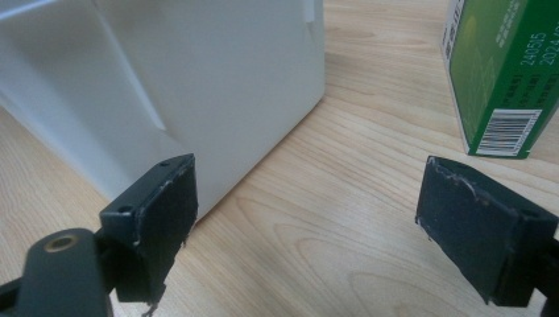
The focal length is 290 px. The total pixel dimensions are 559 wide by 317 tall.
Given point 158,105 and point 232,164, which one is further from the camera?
point 232,164

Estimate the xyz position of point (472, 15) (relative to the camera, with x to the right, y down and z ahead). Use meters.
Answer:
(0.114, -0.084, 0.168)

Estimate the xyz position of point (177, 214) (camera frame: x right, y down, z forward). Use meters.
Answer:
(-0.028, 0.016, 0.080)

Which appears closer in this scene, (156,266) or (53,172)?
(156,266)

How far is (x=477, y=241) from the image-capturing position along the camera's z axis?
0.070 meters

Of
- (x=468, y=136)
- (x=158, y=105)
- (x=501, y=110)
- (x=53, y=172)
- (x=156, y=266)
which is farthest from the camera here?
(x=53, y=172)

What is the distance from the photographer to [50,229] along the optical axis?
0.174 meters

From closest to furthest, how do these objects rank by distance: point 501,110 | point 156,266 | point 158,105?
point 156,266 < point 158,105 < point 501,110

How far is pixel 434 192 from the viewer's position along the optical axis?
85mm

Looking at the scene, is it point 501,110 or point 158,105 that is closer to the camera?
point 158,105

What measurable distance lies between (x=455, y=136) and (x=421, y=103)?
3.7 centimetres

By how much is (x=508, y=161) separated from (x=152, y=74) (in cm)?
18.3

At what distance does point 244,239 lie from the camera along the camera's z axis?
14.8cm

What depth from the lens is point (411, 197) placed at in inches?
5.92

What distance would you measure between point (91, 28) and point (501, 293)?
12.6cm

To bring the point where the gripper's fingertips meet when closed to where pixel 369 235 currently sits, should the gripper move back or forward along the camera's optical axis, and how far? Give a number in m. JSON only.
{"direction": "forward", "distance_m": 0.027}

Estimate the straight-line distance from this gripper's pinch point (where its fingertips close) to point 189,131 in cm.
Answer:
5.4

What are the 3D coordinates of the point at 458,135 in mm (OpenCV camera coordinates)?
(111, -14, 176)

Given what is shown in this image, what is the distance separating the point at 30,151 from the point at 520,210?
1.033 ft

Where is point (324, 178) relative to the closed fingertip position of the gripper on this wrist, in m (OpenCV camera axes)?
(0.018, 0.006, 0.056)

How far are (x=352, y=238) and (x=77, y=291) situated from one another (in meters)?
0.117

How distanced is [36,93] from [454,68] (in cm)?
23.2

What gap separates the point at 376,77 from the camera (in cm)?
23.3

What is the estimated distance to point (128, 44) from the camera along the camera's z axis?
9.2cm

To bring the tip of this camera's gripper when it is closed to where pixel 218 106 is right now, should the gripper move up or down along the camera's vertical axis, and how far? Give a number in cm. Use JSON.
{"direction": "up", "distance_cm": 3.1}

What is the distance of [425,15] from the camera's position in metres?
0.301

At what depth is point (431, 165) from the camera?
3.37 inches
